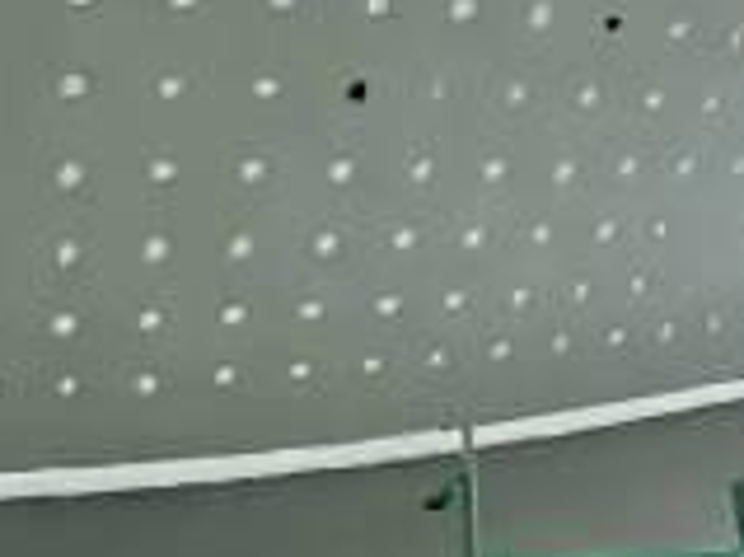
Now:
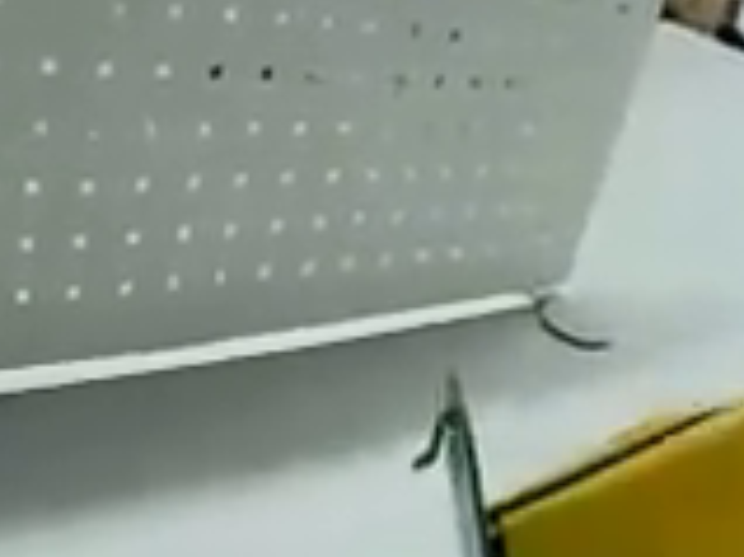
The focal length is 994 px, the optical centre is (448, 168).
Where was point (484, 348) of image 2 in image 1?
out of view
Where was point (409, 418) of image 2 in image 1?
out of view
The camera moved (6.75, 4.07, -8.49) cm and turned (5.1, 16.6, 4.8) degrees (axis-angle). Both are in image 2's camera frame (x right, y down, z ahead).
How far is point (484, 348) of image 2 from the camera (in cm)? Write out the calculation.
Same point in image 1: out of view, so can't triangulate
Depth ~ 57.2 cm
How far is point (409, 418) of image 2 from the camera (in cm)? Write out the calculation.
Same point in image 1: out of view, so can't triangulate
Depth ~ 48.6 cm
